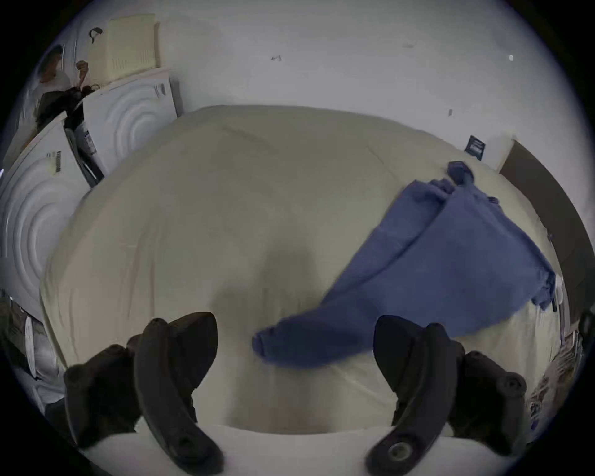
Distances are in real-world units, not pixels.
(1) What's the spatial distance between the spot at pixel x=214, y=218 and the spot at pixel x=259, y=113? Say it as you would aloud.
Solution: Fifty-six centimetres
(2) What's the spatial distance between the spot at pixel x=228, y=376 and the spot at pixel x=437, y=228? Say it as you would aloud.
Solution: Twenty-nine centimetres
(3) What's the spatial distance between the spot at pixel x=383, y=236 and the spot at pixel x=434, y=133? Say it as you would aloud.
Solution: One hundred five centimetres
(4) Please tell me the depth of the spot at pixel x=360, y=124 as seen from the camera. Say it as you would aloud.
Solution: Fifty-two centimetres
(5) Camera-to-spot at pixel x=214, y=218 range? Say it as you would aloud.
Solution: Twenty centimetres
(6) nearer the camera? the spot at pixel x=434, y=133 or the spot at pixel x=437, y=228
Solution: The spot at pixel x=437, y=228
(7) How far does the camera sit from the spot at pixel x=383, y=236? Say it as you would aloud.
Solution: Nineteen centimetres
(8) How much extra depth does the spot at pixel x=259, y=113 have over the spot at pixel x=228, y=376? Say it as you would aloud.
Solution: Forty-four centimetres
